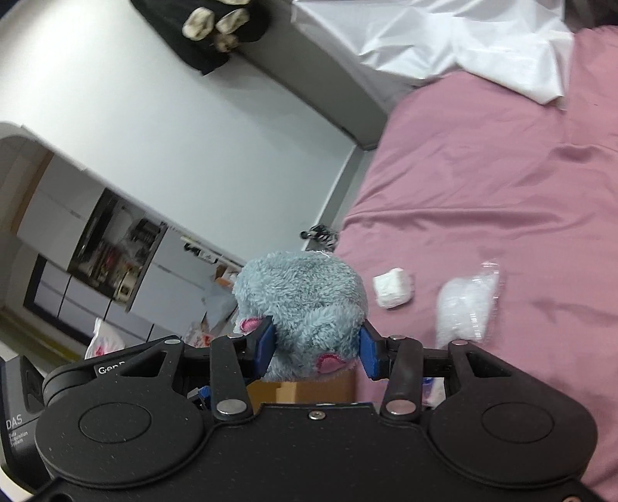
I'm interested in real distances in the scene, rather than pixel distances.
| dist point (279, 242) to point (92, 281) | 6.9ft |
| point (434, 24) or point (238, 223) in front | Point (434, 24) |
| point (279, 242) depth (from camera) | 4.6ft |
| depth at point (173, 169) | 3.7ft |
| 3D dist point (362, 392) to point (136, 229) | 8.4ft |
| point (92, 281) depth value | 6.9ft |
| point (136, 229) camera distance | 7.3ft |
| point (362, 392) distance from viewpoint | 1.0ft |
